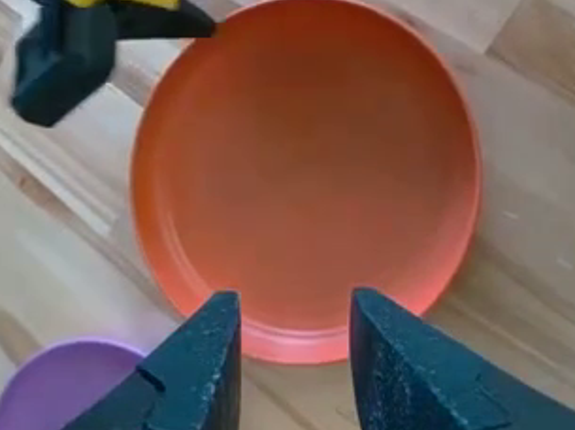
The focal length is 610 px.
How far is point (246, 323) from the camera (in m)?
0.358
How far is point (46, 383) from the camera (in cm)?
41.5
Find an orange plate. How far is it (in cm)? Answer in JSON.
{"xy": [308, 170], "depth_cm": 35.2}
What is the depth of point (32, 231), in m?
0.442
